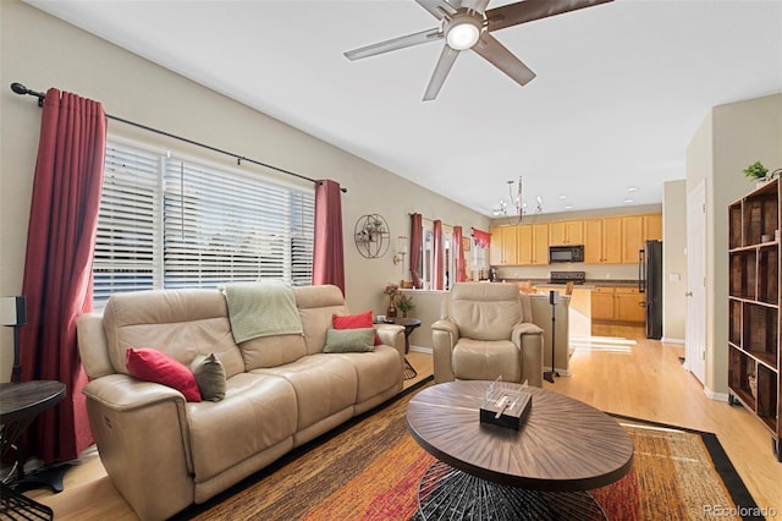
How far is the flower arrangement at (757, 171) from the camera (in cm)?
257.6
